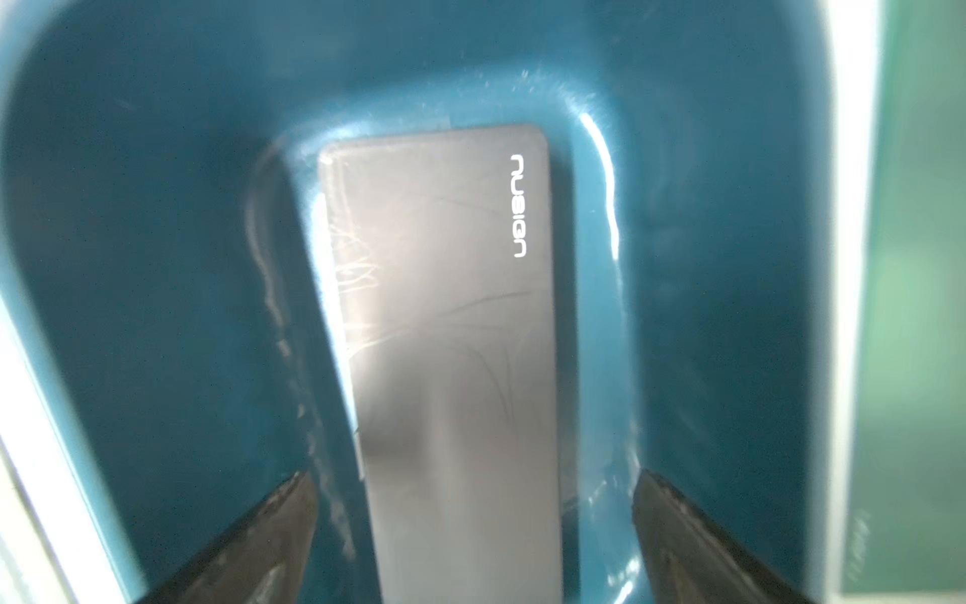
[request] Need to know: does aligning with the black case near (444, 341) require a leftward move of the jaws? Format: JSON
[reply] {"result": true}
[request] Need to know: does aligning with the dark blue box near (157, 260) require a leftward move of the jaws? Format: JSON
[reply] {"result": true}
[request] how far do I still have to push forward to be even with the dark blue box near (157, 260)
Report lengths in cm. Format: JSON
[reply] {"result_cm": 2.3}
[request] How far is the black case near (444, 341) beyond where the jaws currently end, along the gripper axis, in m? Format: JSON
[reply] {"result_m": 0.029}
